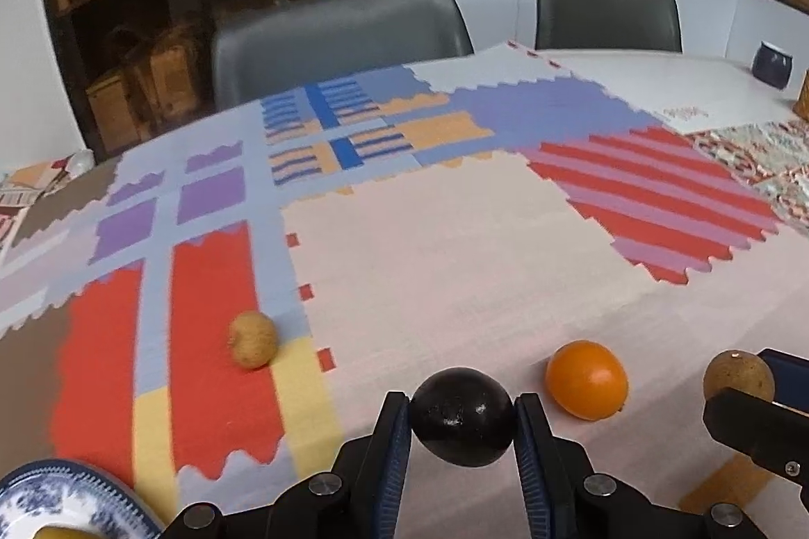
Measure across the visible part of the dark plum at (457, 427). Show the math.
Actual span ≈ 2.6 cm
Endpoints: (442, 459), (484, 374)
Span in pixels = √((484 − 442)² + (459 − 374)²) = 95 px
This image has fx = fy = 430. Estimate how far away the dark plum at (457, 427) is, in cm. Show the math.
Depth = focal length × actual span ÷ span in pixels = 430 × 2.6 ÷ 95 = 11.8 cm
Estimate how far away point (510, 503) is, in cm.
15.6
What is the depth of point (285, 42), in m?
0.449
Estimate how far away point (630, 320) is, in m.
0.219
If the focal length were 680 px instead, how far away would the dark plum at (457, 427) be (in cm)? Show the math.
Depth = focal length × actual span ÷ span in pixels = 680 × 2.6 ÷ 95 = 18.6 cm
